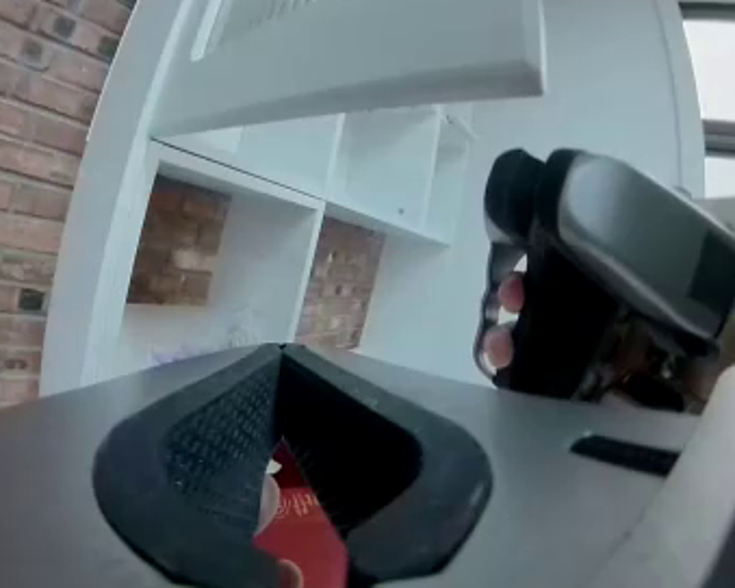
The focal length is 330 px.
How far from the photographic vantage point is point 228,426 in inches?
3.29

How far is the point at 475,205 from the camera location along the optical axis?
41.21 inches

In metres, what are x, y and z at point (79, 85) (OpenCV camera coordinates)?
(-0.453, -0.310, 0.313)

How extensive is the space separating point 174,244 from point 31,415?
62.2 cm

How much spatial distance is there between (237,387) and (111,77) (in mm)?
492

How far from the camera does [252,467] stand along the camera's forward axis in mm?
100

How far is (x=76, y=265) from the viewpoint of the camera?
279 millimetres

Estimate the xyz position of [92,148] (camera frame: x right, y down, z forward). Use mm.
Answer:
(-353, -170, 294)

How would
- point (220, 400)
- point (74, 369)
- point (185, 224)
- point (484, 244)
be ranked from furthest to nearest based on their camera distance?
1. point (484, 244)
2. point (185, 224)
3. point (74, 369)
4. point (220, 400)

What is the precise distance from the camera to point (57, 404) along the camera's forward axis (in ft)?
0.19

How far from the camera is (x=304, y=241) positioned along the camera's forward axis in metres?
0.48

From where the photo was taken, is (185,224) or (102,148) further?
(185,224)

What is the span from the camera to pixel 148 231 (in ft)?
1.70

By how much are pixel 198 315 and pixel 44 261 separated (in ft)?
0.97

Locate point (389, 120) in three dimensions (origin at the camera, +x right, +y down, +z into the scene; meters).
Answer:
(0.079, -0.462, 0.822)

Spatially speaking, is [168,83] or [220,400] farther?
[168,83]

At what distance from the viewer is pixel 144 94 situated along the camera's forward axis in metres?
0.21

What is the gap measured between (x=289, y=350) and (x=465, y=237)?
103.5 centimetres

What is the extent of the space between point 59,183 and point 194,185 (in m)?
0.26

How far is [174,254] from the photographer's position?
1.918 ft

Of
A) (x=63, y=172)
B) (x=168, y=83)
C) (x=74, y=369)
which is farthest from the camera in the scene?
(x=63, y=172)

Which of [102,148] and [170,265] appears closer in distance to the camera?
[102,148]

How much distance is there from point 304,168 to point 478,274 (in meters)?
0.78
